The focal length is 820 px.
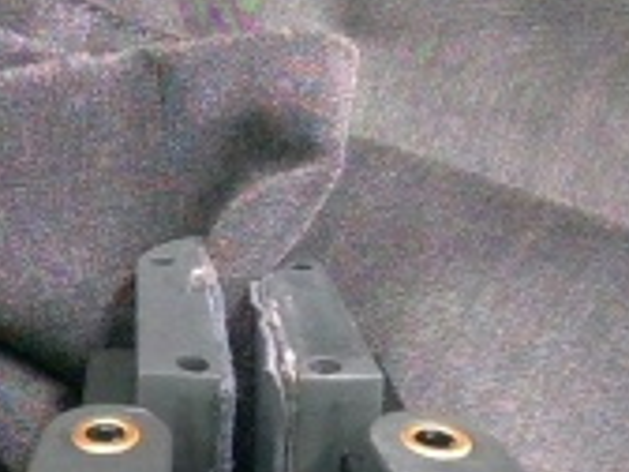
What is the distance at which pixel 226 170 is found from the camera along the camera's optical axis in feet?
0.384

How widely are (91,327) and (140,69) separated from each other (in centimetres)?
3.5

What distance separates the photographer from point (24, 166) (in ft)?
0.325

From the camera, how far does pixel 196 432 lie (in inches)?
3.11

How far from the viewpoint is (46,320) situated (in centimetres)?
10.1

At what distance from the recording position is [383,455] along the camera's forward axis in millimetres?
71

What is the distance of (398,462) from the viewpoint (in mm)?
71

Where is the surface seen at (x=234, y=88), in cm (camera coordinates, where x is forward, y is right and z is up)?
(11.4, -1.2, 2.1)

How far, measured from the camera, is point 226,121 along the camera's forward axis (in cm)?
11.5

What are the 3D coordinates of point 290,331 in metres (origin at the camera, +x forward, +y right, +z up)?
(0.088, -0.003, -0.010)

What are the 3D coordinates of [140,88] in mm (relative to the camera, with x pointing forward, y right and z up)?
(106, -23, 20)

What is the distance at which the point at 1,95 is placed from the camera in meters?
0.098

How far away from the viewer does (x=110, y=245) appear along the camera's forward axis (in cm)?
10.6

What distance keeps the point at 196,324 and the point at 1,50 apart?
58 mm
